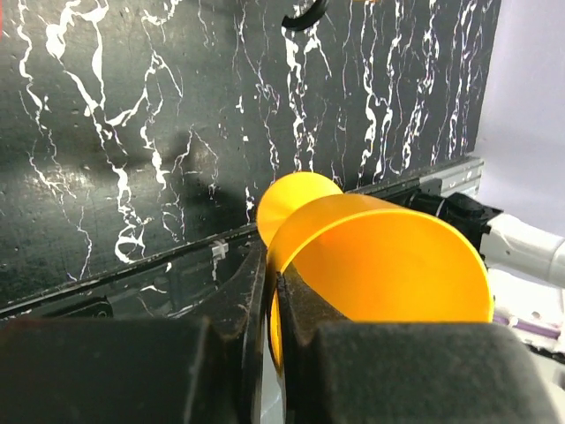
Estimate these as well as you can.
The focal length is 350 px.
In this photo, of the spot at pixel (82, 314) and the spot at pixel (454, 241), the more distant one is the spot at pixel (82, 314).
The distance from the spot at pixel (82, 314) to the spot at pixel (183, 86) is 218 mm.
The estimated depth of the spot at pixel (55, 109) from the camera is 248 mm.
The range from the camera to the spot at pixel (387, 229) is 169 mm.
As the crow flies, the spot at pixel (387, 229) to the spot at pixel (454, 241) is 38 mm.
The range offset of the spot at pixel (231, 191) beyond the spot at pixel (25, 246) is 107 mm.
